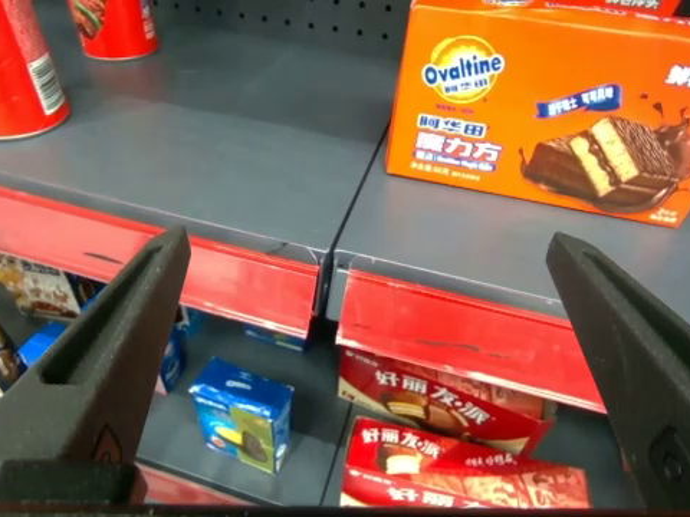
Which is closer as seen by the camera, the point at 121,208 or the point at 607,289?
the point at 607,289

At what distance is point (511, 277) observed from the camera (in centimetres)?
24.0

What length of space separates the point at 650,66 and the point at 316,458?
53.0 cm

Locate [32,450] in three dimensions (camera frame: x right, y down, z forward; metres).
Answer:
(-0.042, 0.026, 0.063)

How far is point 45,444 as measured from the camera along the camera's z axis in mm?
63

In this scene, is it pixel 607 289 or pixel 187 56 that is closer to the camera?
pixel 607 289

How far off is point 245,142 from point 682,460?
30.3 cm

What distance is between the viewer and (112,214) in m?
0.271

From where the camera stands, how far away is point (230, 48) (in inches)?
17.91

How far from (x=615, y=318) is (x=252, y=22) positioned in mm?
494

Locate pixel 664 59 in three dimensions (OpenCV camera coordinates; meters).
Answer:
(0.153, -0.095, 0.222)

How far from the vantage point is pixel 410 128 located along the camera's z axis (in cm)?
27.7

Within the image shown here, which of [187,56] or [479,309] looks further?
[187,56]

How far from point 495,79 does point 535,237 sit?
8.9 centimetres

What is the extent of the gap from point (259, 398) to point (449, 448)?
208mm

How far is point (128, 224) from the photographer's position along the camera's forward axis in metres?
0.264

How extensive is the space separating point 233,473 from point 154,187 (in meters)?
0.412

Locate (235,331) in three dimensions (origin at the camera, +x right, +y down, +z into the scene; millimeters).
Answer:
(-165, 109, 701)

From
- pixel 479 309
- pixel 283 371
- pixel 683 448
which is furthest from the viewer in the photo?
pixel 283 371

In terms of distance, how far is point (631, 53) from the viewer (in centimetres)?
22.4

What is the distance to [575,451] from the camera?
603mm

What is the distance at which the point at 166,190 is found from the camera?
28.0 cm

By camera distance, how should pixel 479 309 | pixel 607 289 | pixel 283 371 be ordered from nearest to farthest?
pixel 607 289 < pixel 479 309 < pixel 283 371
